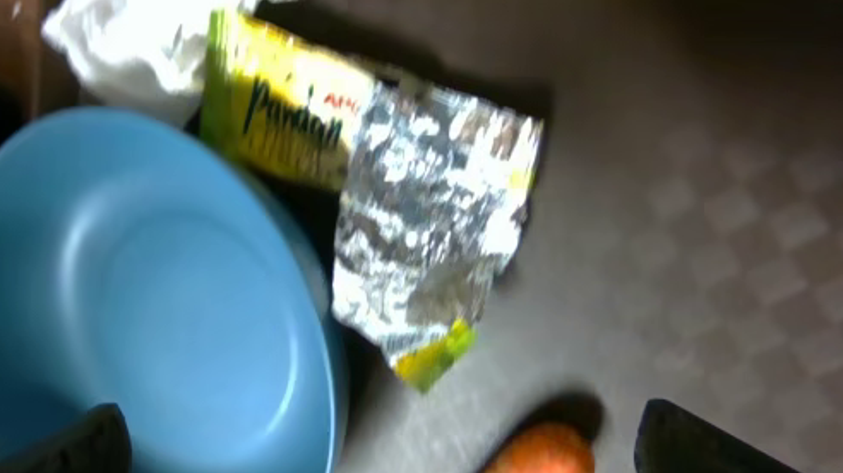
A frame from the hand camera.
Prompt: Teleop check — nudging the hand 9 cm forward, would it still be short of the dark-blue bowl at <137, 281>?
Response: Yes.

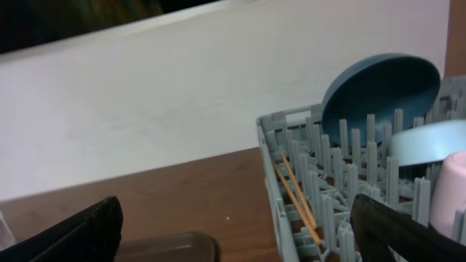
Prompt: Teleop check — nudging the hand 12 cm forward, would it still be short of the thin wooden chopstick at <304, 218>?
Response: Yes.

